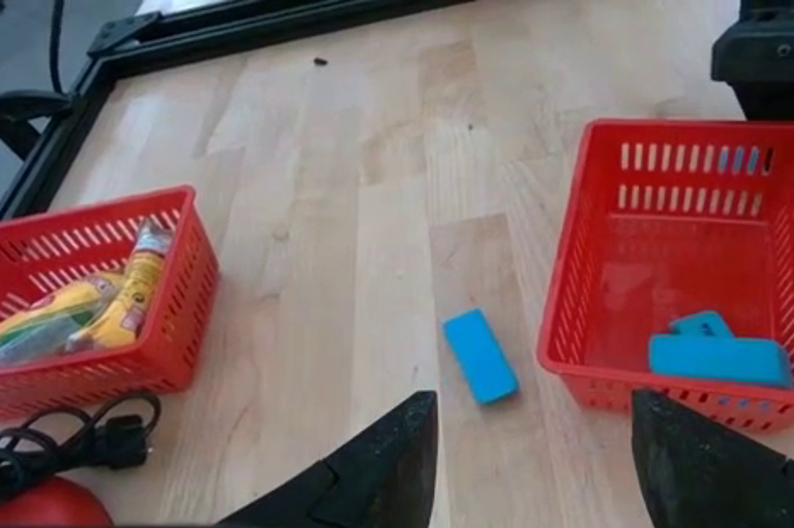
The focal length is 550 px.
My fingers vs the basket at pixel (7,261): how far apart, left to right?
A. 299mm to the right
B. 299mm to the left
B. 299mm to the left
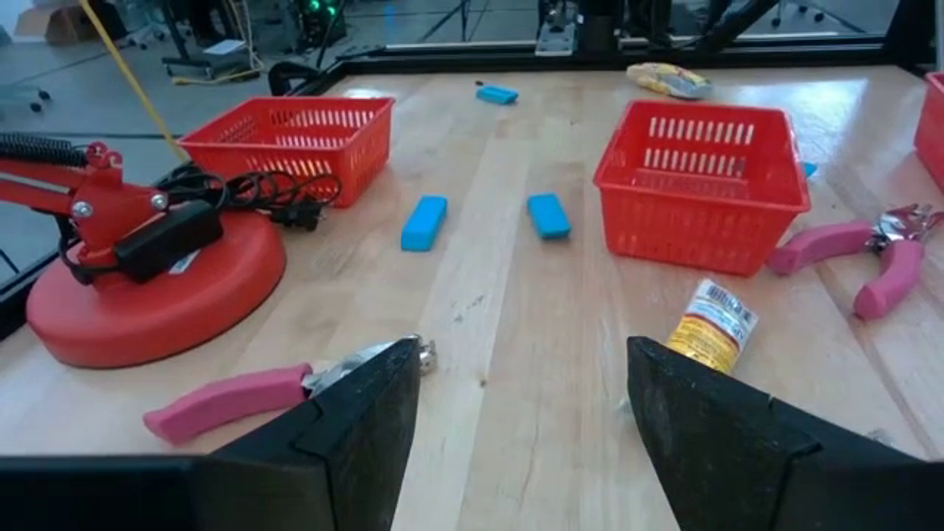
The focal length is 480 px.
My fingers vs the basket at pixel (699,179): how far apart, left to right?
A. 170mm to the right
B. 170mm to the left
A. 170mm to the right
